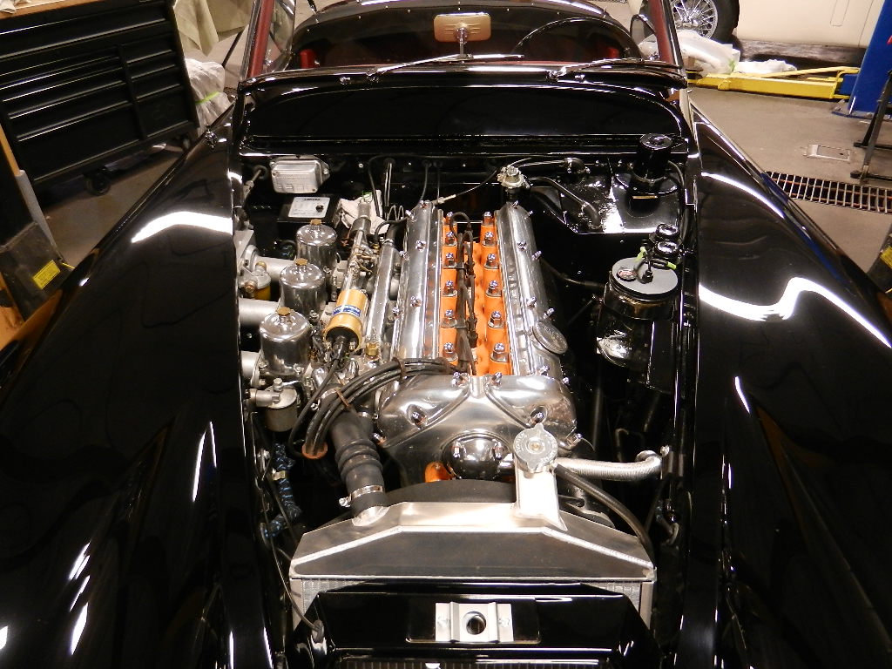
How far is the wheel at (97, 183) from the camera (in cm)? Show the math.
Edge pixels: (99, 167), (99, 196)
Actual size ≈ 15.1 cm
Apparent size = 196 - 167 = 29 px
Focal length ≈ 640 px
Distance from the camera = focal length · actual size / apparent size = 640 · 15.1 / 29 = 333.2 cm
